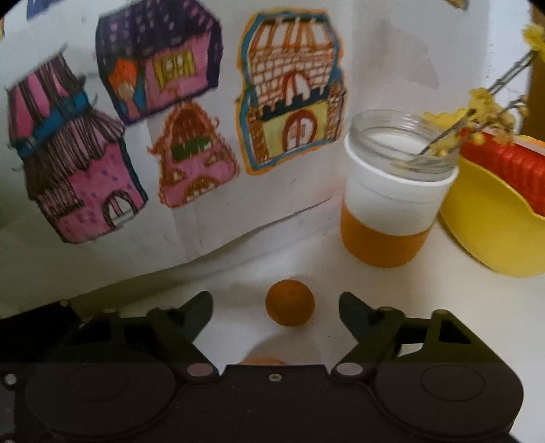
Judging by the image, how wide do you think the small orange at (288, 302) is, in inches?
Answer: About 1.3 in
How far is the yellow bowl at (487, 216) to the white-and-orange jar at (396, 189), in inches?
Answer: About 3.4 in
